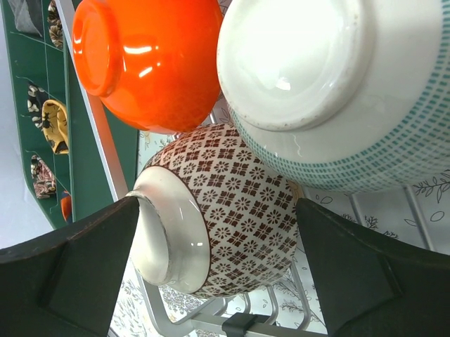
lateral move to align with the brown patterned bowl at <239, 203> (millimetres; positive means right) ... 11
sideways move to the orange bowl at <155, 63> (millimetres; count right as positive) ... -33
the orange bowl at <155, 63> camera depth (millimetres) ... 146
range to the brown patterned bowl at <239, 203> (millimetres) ... 129
